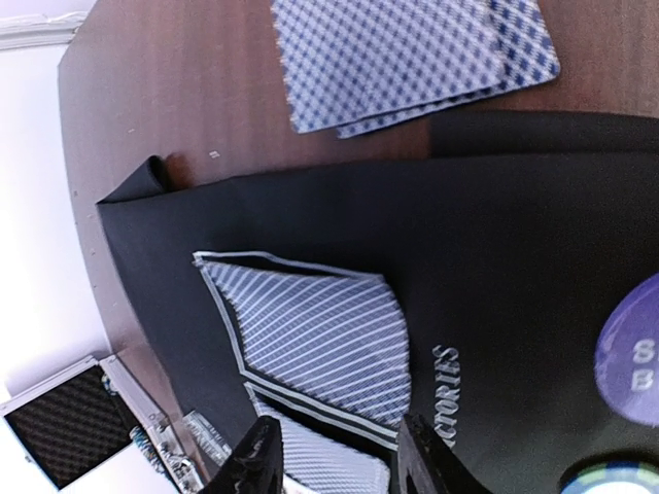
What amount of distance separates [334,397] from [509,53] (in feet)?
0.424

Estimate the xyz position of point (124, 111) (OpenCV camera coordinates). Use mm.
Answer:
(-147, -93, 202)

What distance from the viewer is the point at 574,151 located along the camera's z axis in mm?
58

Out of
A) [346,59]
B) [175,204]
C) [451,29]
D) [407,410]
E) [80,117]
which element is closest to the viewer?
[451,29]

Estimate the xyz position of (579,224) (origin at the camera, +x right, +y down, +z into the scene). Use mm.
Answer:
(51, -4, 61)

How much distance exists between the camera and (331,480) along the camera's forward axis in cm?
15.2

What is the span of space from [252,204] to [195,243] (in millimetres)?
50

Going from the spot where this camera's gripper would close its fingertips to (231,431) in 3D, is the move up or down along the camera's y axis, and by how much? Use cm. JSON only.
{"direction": "down", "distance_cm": 8.2}

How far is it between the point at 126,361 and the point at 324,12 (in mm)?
540

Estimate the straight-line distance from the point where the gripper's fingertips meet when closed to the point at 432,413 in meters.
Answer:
0.033

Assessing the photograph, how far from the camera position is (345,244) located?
0.101 metres

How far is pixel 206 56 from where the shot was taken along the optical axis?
13.0cm

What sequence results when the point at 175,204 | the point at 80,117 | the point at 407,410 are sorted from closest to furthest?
1. the point at 407,410
2. the point at 175,204
3. the point at 80,117

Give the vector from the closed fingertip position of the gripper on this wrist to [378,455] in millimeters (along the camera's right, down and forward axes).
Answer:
(16, 31, 32)

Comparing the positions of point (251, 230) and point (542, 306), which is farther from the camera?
point (251, 230)

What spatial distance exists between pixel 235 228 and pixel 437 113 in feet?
0.277

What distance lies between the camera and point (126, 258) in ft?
0.702

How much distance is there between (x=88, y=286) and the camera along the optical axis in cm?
47.2

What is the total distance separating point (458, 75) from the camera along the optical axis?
2.78 inches

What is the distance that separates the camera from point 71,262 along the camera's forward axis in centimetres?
44.4

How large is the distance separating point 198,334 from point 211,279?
5.7 cm

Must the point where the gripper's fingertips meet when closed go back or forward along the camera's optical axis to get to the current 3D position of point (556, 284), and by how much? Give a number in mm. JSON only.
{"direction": "back", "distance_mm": 24}

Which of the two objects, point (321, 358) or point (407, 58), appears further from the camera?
point (321, 358)

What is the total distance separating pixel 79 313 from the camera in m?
0.466

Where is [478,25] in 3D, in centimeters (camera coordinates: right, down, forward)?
(3.2, -4.8, 6.2)

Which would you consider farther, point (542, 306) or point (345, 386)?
point (345, 386)

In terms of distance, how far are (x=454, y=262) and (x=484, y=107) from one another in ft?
0.126
